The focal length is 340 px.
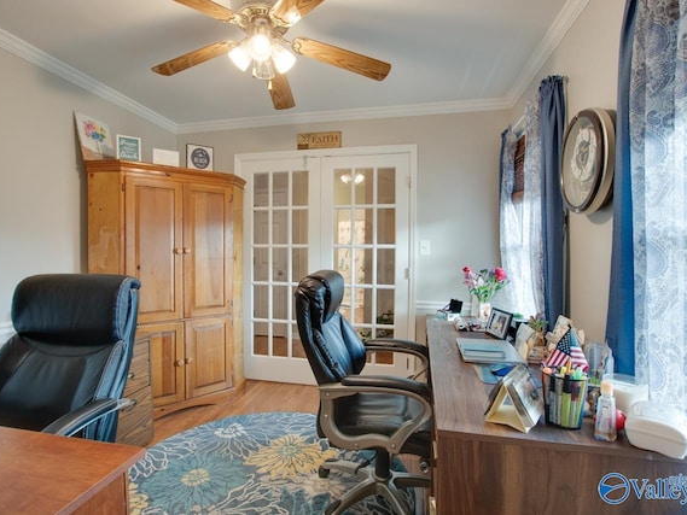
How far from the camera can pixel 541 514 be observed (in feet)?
2.87

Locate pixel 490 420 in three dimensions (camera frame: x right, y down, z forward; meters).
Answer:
(0.40, 0.45, 0.95)

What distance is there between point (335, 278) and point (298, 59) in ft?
4.80

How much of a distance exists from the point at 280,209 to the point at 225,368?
147 centimetres

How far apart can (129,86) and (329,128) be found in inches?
61.5

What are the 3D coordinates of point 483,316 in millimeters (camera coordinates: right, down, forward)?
(929, 395, 2296)

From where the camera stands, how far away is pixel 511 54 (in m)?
2.12

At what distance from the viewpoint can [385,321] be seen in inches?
117

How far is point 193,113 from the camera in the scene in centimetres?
297

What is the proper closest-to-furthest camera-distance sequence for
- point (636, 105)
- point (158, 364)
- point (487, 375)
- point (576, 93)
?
point (636, 105)
point (487, 375)
point (576, 93)
point (158, 364)

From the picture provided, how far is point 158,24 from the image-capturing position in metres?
1.75

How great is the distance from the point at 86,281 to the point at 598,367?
188 cm

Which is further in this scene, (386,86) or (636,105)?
(386,86)

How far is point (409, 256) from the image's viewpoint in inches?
114

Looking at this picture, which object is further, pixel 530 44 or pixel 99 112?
pixel 99 112

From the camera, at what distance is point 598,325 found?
148 cm

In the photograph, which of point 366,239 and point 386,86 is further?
point 366,239

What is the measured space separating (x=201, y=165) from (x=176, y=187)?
0.47m

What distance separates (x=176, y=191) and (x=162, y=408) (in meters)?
1.60

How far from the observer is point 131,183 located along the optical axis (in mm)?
2305

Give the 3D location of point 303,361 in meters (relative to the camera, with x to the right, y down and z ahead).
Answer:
(-0.37, 0.95, 3.09)

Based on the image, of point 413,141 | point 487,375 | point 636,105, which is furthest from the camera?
point 413,141

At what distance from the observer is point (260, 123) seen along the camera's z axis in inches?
121
